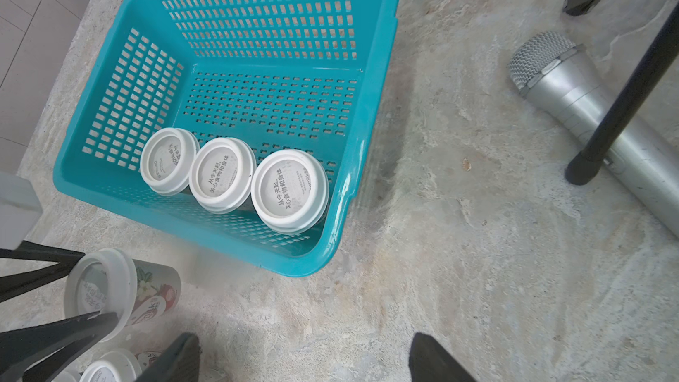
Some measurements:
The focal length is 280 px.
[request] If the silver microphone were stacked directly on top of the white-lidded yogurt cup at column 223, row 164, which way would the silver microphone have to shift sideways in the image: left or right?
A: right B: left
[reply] B
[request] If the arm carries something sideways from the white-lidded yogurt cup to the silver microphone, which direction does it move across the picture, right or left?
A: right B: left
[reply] A
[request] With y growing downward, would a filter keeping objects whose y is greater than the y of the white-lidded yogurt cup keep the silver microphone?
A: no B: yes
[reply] A
